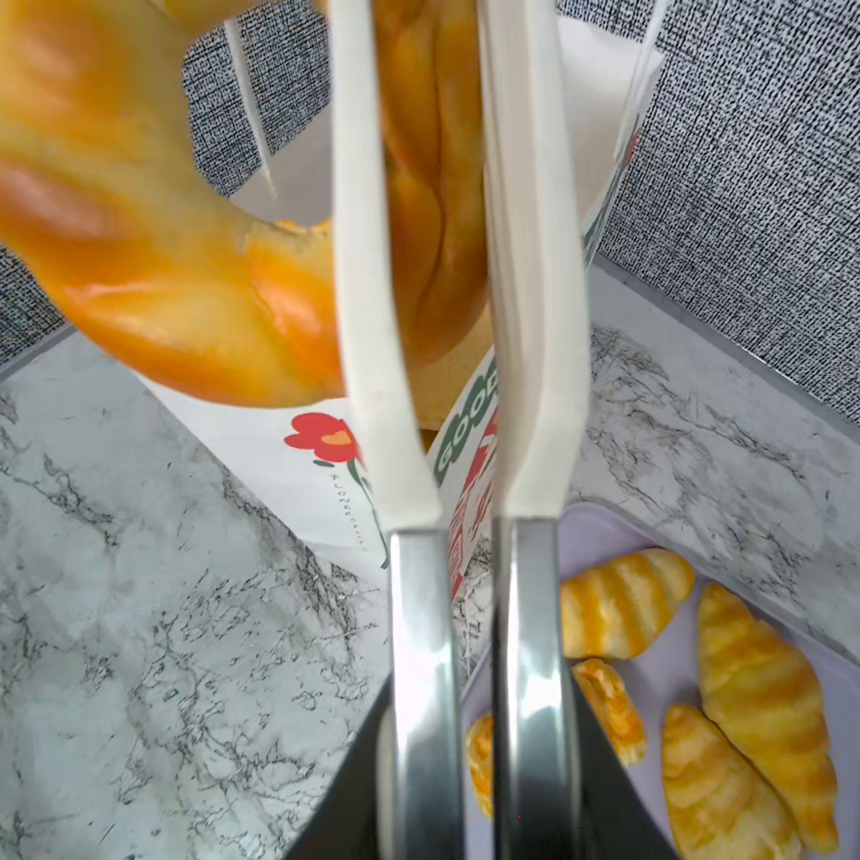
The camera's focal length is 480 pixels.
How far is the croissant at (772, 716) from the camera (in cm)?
30.8
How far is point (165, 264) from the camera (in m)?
0.087
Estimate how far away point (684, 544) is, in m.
0.392
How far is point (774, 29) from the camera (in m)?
0.340
